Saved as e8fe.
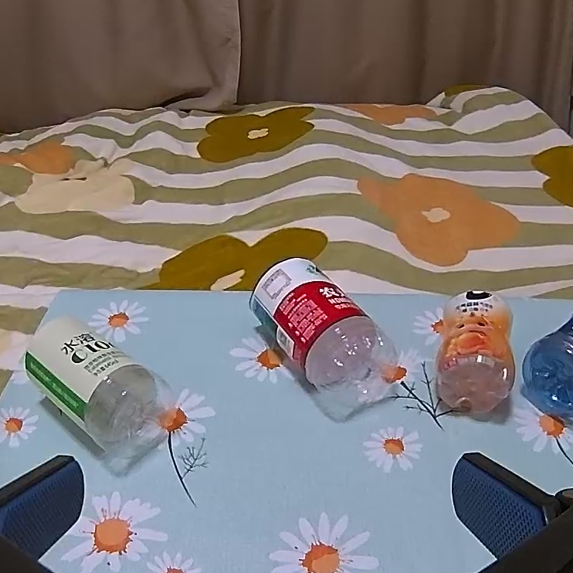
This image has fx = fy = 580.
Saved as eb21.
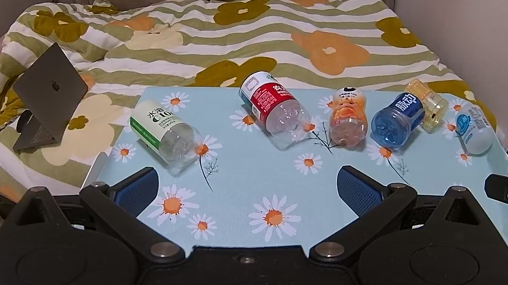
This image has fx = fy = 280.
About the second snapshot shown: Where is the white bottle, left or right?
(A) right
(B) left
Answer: (B)
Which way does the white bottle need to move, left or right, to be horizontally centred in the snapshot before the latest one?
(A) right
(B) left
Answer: (A)
